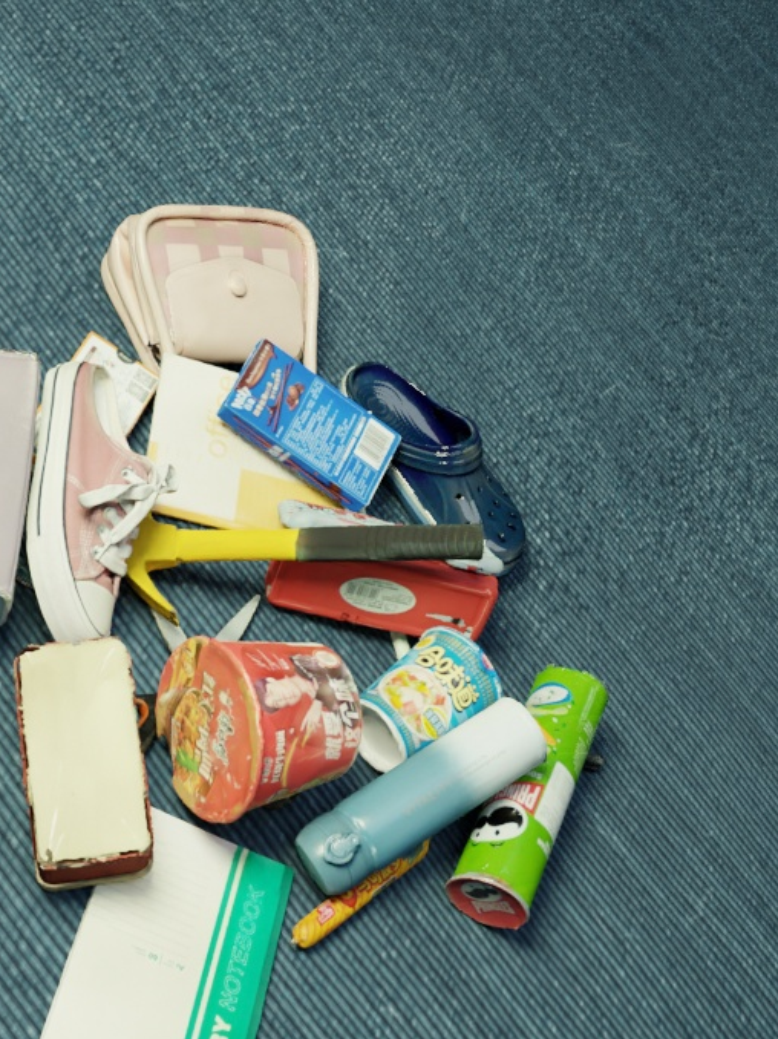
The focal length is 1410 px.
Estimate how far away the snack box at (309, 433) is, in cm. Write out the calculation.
Endpoints: (238, 375), (383, 475)
Real size ≈ 15.7 cm
Size in the image = sqrt((383 - 238)^2 + (475 - 375)^2) = 176 px
Depth = focal length * real size / size in the image = 1410 * 15.7 / 176 = 125.8 cm
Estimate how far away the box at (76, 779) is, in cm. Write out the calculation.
Endpoints: (71, 643), (97, 885)
Real size ≈ 17.4 cm
Size in the image = sqrt((97 - 71)^2 + (885 - 643)^2) = 243 px
Depth = focal length * real size / size in the image = 1410 * 17.4 / 243 = 101.0 cm
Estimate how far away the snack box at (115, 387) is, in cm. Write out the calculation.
Endpoints: (104, 337), (40, 431)
Real size ≈ 9.7 cm
Size in the image = sqrt((104 - 40)^2 + (431 - 337)^2) = 114 px
Depth = focal length * real size / size in the image = 1410 * 9.7 / 114 = 120.0 cm
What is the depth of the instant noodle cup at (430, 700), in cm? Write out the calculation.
Endpoints: (359, 753), (494, 667)
Real size ≈ 13.5 cm
Size in the image = sqrt((494 - 359)^2 + (753 - 667)^2) = 160 px
Depth = focal length * real size / size in the image = 1410 * 13.5 / 160 = 119.0 cm
